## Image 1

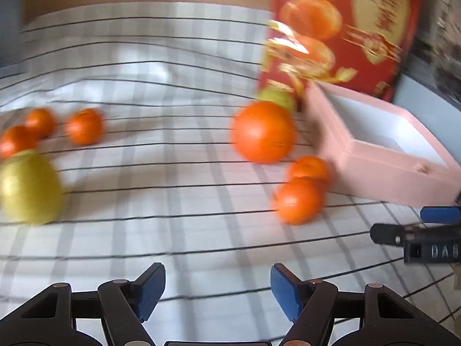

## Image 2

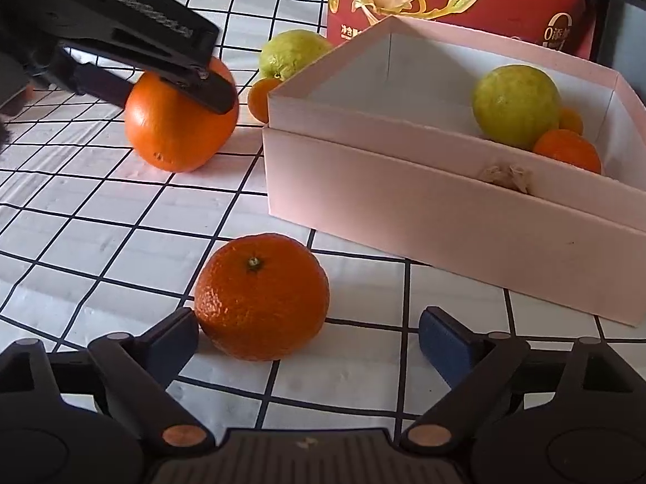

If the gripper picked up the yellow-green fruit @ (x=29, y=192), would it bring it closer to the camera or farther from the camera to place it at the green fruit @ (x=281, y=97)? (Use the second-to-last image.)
Farther.
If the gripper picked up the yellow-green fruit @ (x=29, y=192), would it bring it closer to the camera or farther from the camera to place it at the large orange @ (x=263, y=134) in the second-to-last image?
Farther.
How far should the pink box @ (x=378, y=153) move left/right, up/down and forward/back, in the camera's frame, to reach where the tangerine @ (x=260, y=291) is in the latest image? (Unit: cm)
4.3 centimeters to the left, 4.9 centimeters down, 3.4 centimeters back.
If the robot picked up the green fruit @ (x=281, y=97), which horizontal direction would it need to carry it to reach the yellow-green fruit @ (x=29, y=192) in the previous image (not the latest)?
Left.
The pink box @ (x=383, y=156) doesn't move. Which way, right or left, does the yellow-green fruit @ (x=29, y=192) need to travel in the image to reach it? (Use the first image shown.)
Right.
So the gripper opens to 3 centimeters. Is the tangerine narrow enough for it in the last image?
No.
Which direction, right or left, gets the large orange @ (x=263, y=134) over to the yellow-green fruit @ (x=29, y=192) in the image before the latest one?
Left.
